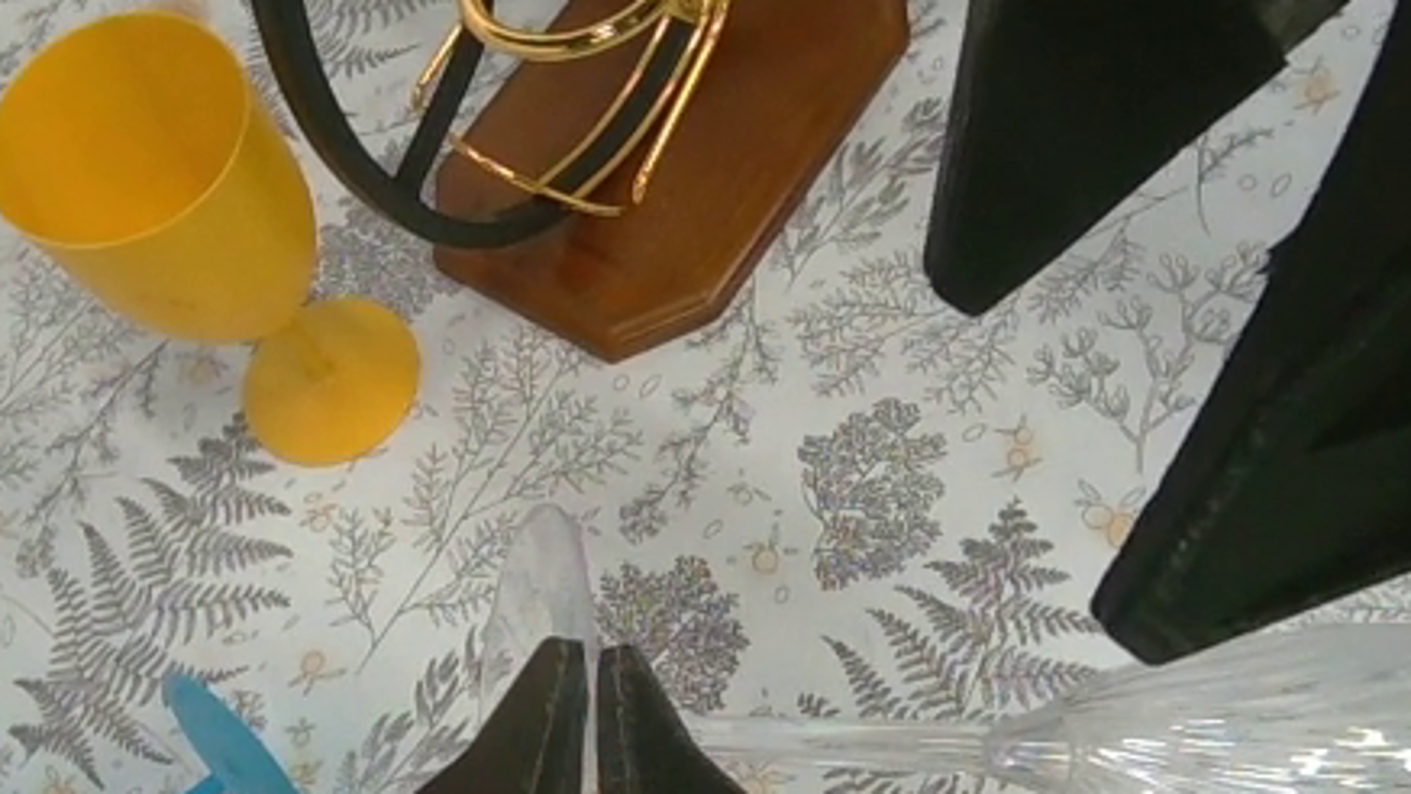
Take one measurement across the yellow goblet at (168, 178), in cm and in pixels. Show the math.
Actual size ~ 18.1 cm
Opposite edges: (32, 59), (414, 392)
Size in pixels = sqrt((414 - 32)**2 + (392 - 59)**2) = 507 px
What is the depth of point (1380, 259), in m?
0.10
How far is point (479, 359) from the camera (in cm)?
49.6
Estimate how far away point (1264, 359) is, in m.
0.11
